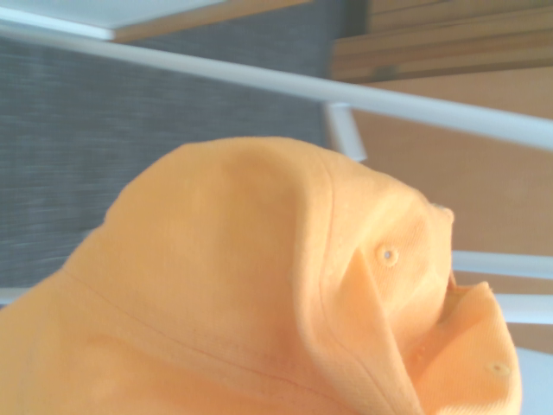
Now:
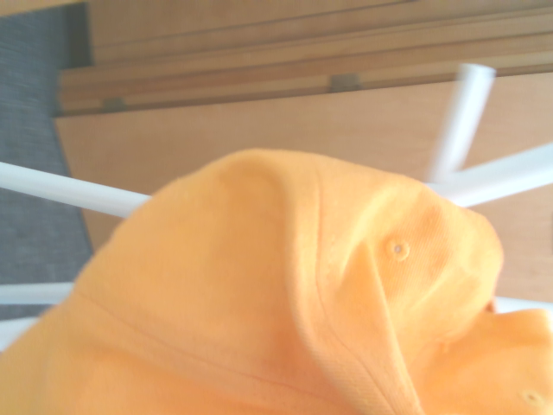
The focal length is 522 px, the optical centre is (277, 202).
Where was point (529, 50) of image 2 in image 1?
out of view
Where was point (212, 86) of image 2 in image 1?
[503, 53]
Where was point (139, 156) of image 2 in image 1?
[407, 126]
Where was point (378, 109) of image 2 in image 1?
out of view
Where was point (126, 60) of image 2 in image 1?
[403, 27]
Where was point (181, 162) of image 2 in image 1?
[454, 135]
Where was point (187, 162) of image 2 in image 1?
[461, 134]
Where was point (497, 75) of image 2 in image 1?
out of view
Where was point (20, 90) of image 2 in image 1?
[302, 59]
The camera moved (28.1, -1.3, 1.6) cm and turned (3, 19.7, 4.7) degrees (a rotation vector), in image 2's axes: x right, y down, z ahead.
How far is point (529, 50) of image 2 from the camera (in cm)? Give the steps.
In image 1: out of view, so can't triangulate
Estimated depth: about 141.0 cm
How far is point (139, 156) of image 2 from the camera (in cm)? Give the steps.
In image 1: (407, 126)
Lens distortion: small
With the camera's turn undone = (407, 126) rotated by (-3, -19.7, -4.7) degrees = (219, 153)
Parallax in x = 219 - 139 = 80 px
Pixels from centre = 219 - 277 = -58 px
Depth = (focal length * move right - pixels from centre * move ahead) / parallax = (522 * 28.1 - (-58) * 1.6) / 80 = (14668.2 - (-92.8)) / 80 = 14761 / 80 = 184.5 cm
